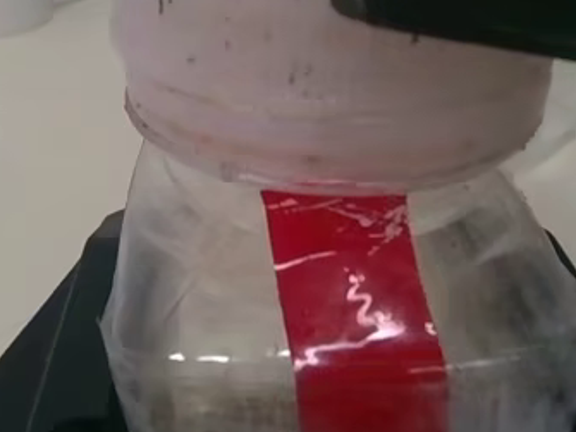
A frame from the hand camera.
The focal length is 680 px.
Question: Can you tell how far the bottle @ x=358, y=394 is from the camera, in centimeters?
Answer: 5.7cm.

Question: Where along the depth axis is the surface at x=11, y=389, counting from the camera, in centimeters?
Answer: 6.2cm.

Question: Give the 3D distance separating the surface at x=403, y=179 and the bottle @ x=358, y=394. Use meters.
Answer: 0.019m.

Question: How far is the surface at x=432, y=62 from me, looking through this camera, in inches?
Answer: 2.2in.

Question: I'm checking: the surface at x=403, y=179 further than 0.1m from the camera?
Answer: No.

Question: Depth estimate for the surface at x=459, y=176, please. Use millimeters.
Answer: 61mm.

